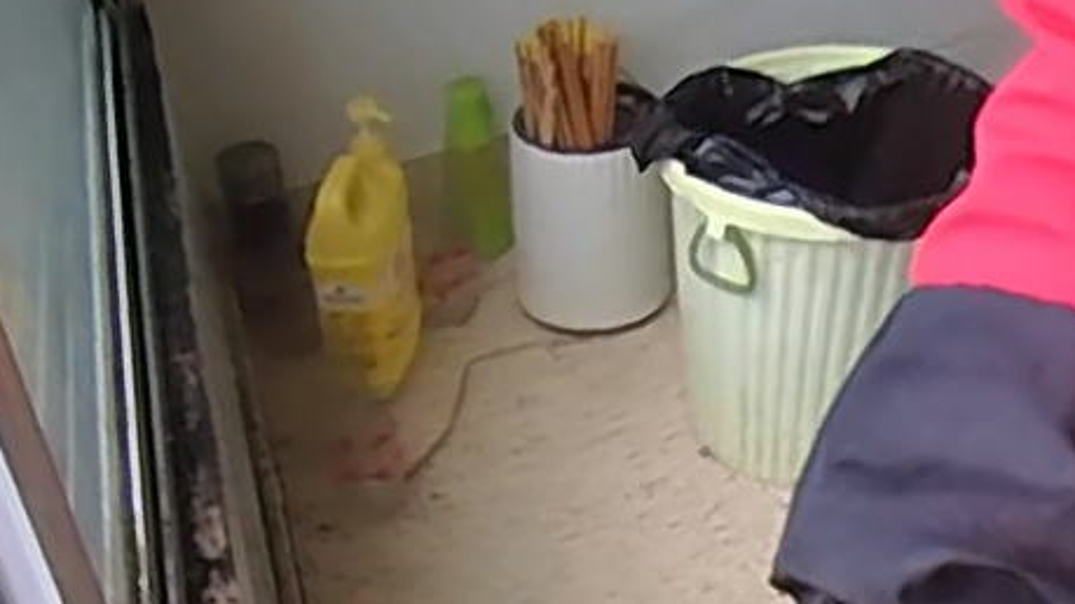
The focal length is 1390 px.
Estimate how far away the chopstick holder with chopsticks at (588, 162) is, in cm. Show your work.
Endpoints: (578, 16), (598, 333)
Actual span: about 31.4 cm
Apparent span = sqrt((598 - 578)^2 + (333 - 16)^2) = 318 px
Distance = focal length * actual span / apparent span = 1390 * 31.4 / 318 = 137.3 cm
